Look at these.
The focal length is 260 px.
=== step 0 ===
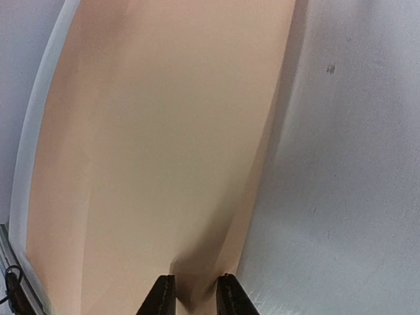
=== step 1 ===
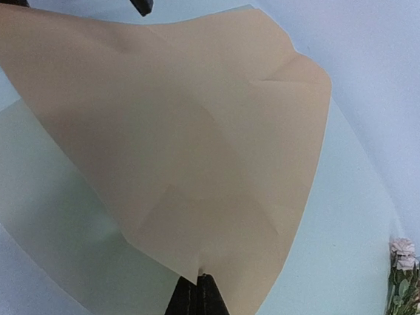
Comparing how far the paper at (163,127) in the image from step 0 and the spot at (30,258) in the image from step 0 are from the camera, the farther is the spot at (30,258) in the image from step 0.
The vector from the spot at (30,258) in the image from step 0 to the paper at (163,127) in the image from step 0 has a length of 28.3 centimetres.
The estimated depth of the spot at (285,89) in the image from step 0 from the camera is 11.2 centimetres.
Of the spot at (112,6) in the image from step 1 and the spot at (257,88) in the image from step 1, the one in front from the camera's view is the spot at (112,6) in the image from step 1.
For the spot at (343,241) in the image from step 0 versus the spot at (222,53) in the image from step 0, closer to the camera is the spot at (343,241) in the image from step 0.
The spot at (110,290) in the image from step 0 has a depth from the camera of 16.4 centimetres.
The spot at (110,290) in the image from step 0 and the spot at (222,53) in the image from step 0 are 17.9 centimetres apart.
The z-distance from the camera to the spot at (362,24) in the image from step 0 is 9.3 centimetres.
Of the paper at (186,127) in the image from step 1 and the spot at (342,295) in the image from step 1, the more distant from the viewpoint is the spot at (342,295) in the image from step 1.
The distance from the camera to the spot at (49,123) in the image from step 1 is 16.8 centimetres.
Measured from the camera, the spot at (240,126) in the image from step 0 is 12.2 centimetres away.
